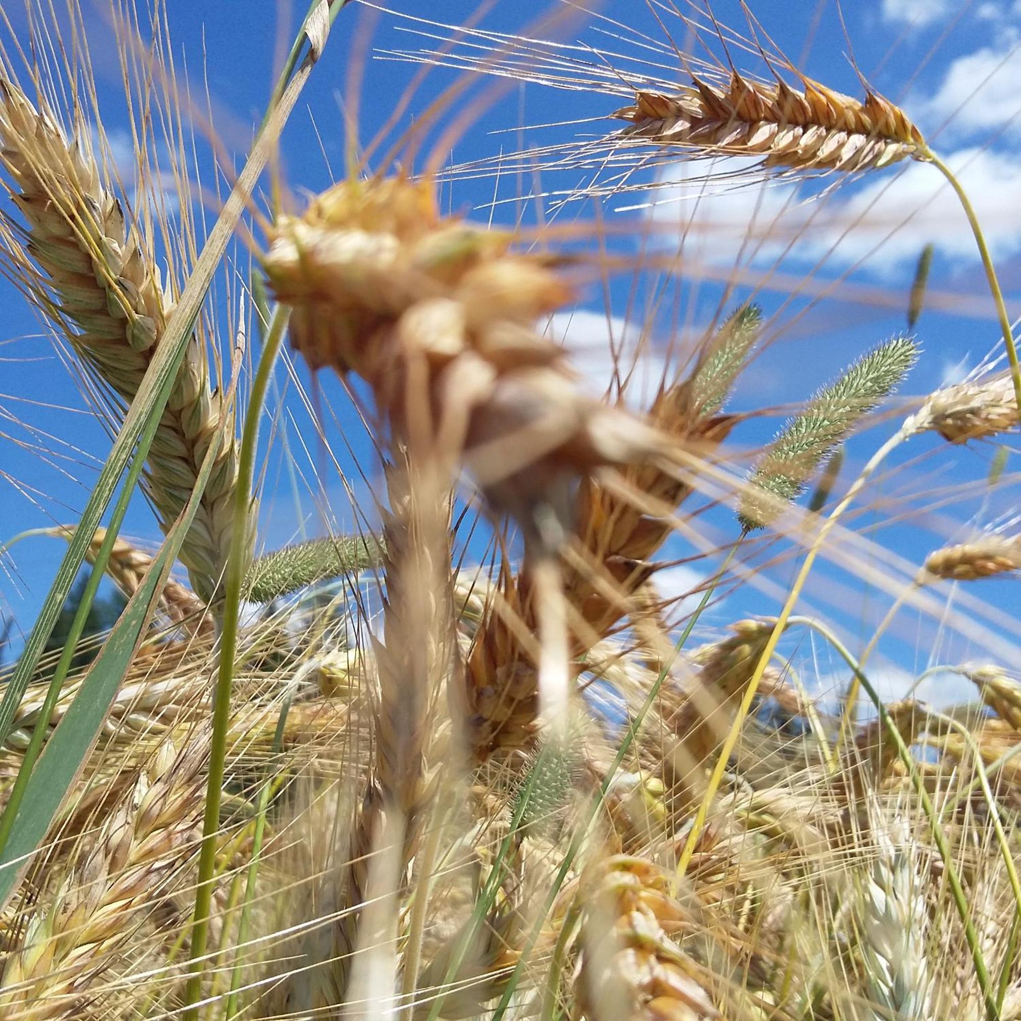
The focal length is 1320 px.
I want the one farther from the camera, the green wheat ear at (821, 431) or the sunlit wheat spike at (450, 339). The green wheat ear.
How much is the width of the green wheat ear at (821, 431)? 0.9 centimetres.
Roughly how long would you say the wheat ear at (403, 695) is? 8.5 centimetres.
